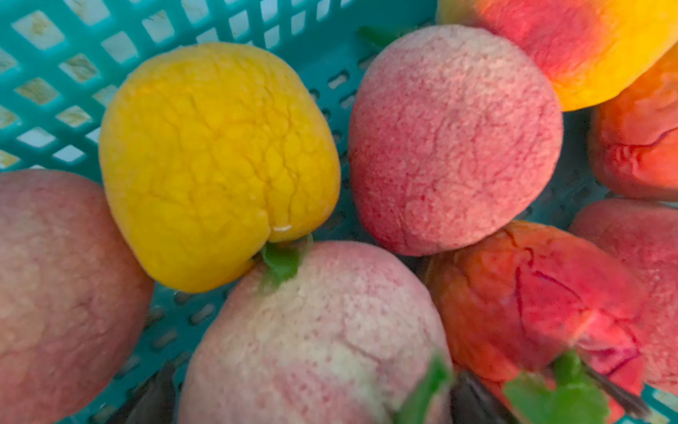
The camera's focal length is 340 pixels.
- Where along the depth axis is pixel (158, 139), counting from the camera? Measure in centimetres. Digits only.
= 7.4
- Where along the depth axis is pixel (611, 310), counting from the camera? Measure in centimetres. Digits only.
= 10.3
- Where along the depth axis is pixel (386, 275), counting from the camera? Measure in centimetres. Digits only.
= 8.8
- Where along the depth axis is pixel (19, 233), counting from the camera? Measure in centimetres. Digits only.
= 7.0
